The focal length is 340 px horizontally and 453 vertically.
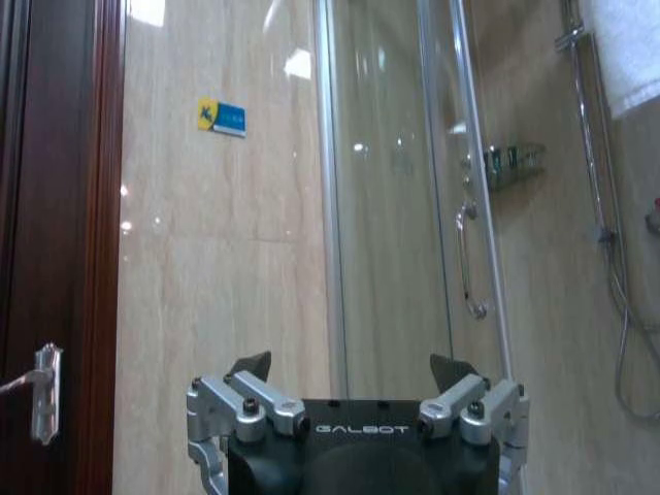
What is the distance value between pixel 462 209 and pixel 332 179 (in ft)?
1.489

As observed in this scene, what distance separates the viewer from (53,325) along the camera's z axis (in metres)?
0.723

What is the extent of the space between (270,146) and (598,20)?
1172 millimetres

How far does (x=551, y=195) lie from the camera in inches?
49.97

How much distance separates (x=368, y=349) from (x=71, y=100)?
0.858m

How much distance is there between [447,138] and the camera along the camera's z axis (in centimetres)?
66.9

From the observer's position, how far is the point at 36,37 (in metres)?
0.774

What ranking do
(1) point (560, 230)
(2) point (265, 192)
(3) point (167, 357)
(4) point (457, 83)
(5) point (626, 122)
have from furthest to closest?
(1) point (560, 230) > (5) point (626, 122) > (2) point (265, 192) > (3) point (167, 357) > (4) point (457, 83)

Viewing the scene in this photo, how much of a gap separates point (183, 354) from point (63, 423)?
0.833 ft

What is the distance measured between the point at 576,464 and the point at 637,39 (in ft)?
3.500

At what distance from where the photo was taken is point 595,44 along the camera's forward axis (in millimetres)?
1140

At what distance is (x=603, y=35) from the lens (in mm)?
1134

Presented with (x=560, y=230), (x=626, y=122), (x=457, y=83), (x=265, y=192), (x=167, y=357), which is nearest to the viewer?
(x=457, y=83)

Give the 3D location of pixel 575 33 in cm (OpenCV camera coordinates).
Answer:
(85.0, -57.0, 115.9)

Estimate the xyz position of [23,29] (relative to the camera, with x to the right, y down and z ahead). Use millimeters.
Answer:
(-695, -377, 765)

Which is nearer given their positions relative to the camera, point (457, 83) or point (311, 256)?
point (457, 83)

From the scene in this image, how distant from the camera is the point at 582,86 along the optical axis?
1166 millimetres

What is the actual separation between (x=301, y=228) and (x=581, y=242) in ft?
3.257

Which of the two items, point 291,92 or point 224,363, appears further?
point 291,92

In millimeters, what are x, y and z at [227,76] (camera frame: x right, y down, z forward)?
(-281, -354, 903)

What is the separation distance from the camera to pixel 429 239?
0.689 metres

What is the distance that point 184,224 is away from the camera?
0.793m

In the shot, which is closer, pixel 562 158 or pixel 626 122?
pixel 626 122
